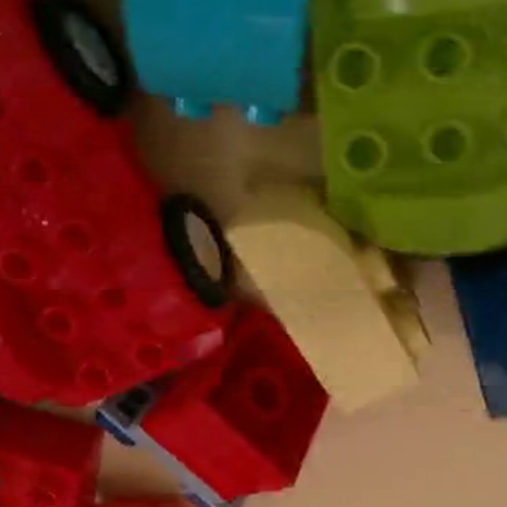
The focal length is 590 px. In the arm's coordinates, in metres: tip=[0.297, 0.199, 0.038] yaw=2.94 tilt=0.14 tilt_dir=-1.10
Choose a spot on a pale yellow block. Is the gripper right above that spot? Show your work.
Pale yellow block: at (321, 302)
Spot straight below the gripper: (286, 359)
Offset right in the picture ≈ 0.007 m
Offset up in the picture ≈ 0.015 m
Picture right, in the arm's axes = (cos(yaw), sin(yaw)) = (cos(2.94), sin(2.94)) = (-0.980, 0.200)
Picture up, in the arm's axes = (-sin(yaw), cos(yaw)) = (-0.200, -0.980)
Move = offset right * picture right + offset up * picture up = 0.007 * (-0.980, 0.200) + 0.015 * (-0.200, -0.980) = (-0.010, -0.013) m
Target = tip + move = (0.297, 0.199) + (-0.010, -0.013) = (0.287, 0.186) m
Distance to move = sqrt((-0.010)^2 + (-0.013)^2) = 0.016 m
Lined up (within 0.02 m)? 0.016 < 0.02, so yes
